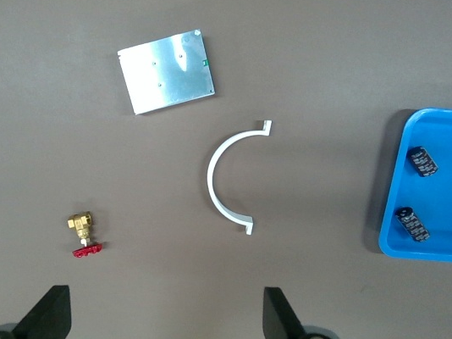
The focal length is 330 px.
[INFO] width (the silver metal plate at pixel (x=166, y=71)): 5.1 inches.
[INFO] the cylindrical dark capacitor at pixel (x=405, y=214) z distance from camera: 22.6 inches.
